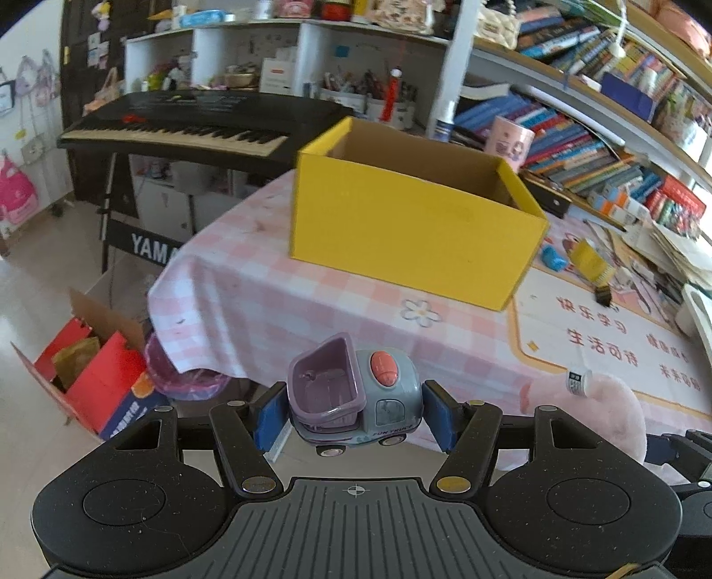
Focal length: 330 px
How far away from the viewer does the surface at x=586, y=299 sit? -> The depth is 40.2cm.
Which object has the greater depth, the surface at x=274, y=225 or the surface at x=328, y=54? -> Probably the surface at x=328, y=54.
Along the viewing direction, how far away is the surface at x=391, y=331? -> It's roughly 29.8cm from the lens.
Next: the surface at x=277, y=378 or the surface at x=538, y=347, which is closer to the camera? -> That's the surface at x=538, y=347.
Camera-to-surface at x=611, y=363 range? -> 31.2cm from the camera.
